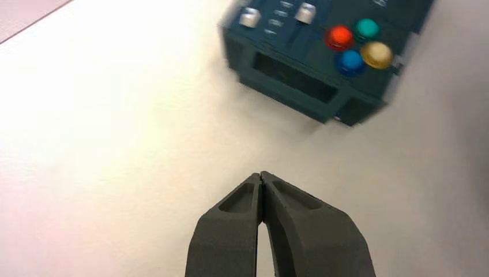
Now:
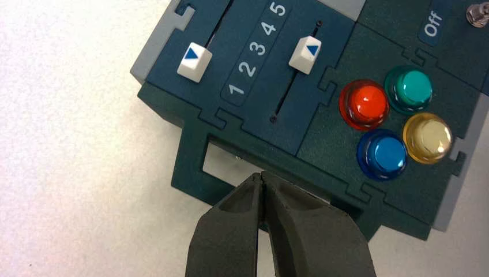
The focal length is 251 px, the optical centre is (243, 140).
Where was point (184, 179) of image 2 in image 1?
[243, 71]
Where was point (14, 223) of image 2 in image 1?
[144, 123]
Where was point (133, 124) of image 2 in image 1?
[210, 72]
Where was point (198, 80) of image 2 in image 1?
[254, 26]
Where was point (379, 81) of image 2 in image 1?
[349, 26]
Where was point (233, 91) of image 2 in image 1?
[268, 32]
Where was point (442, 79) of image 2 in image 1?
[386, 25]
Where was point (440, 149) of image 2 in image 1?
[384, 59]
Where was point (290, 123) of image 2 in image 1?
[298, 46]
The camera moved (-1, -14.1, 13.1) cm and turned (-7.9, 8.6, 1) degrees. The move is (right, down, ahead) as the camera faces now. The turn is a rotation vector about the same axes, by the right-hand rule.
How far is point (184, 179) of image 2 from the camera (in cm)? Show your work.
Same point in image 1: (243, 71)
Lens distortion: small
With the camera's turn undone = (243, 71) rotated by (7.9, -8.6, -1) degrees = (202, 31)
Parallax in y = 31 - 179 = -148 px
Pixels from centre = 31 - 140 = -109 px
Depth = (focal length * move down - pixels from centre * move ahead) / parallax = (251 * (-14.1) - (-109) * 13.1) / (-148) = (-3539.1 - (-1427.9)) / (-148) = -2111.2 / (-148) = 14.3 cm
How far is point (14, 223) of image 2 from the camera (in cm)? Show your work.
Same point in image 1: (144, 123)
Lens distortion: small
With the camera's turn undone = (144, 123) rotated by (7.9, -8.6, -1) degrees = (94, 87)
Parallax in y = 87 - 223 = -136 px
Pixels from centre = 87 - 140 = -53 px
Depth = (focal length * move down - pixels from centre * move ahead) / parallax = (251 * (-14.1) - (-53) * 13.1) / (-136) = (-3539.1 - (-694.3)) / (-136) = -2844.8 / (-136) = 20.9 cm
